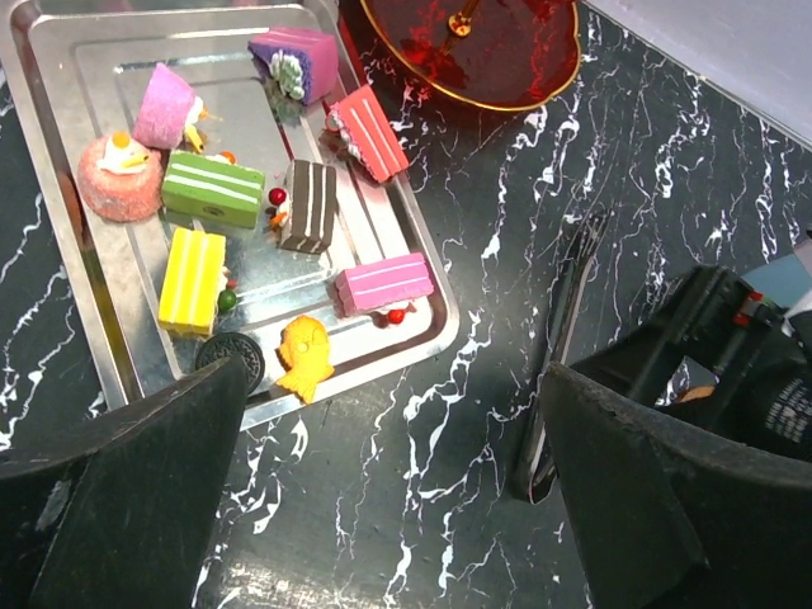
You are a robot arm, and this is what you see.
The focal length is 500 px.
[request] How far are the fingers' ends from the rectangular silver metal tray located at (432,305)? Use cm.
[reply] I estimate 26.3 centimetres.
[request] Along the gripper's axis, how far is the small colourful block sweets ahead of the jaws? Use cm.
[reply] Around 19.9 centimetres forward.
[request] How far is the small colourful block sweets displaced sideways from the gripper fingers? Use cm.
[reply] 12.6 centimetres to the left or so.
